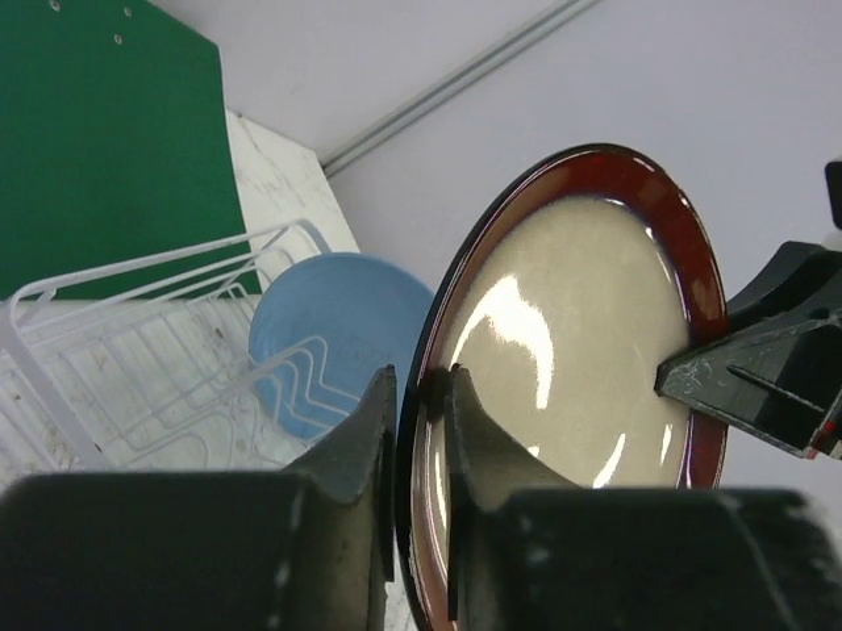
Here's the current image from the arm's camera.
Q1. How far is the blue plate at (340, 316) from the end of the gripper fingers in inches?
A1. 12.1 inches.

